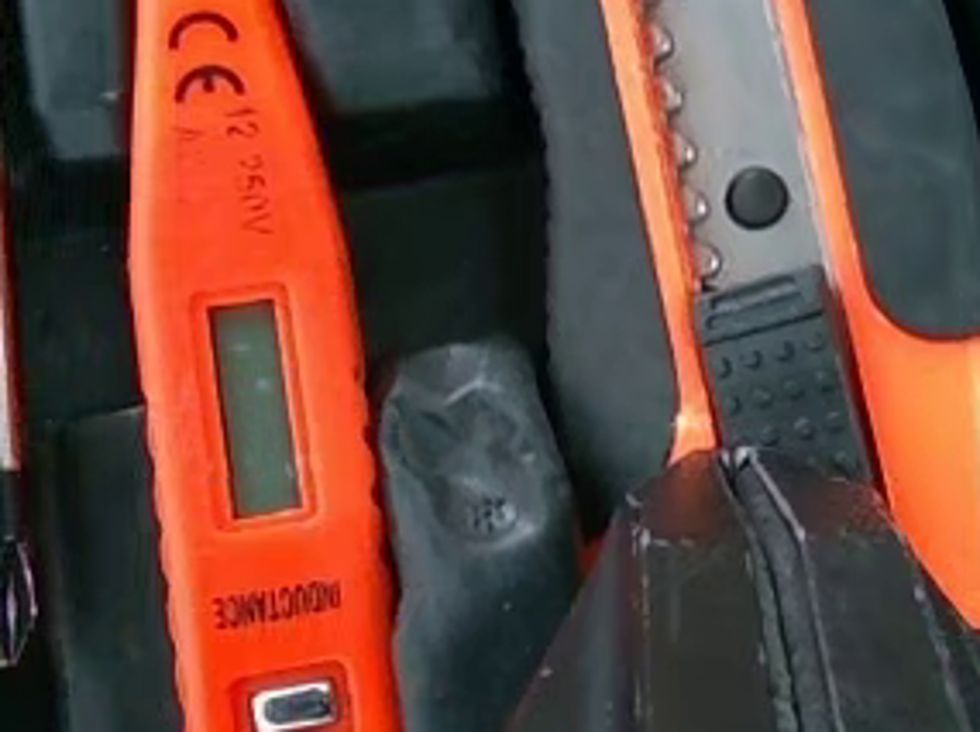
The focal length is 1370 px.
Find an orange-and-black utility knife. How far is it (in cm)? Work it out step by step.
Pixel: (775, 269)
Edges: (547, 141), (962, 86)
Span in the image = sqrt((962 - 547)**2 + (141 - 86)**2) = 419 px
Real span ~ 3.4 cm
Depth = focal length * real span / span in the image = 1370 * 3.4 / 419 = 11.1 cm
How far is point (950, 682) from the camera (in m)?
0.069
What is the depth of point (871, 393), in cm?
10.6
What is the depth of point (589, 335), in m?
0.110
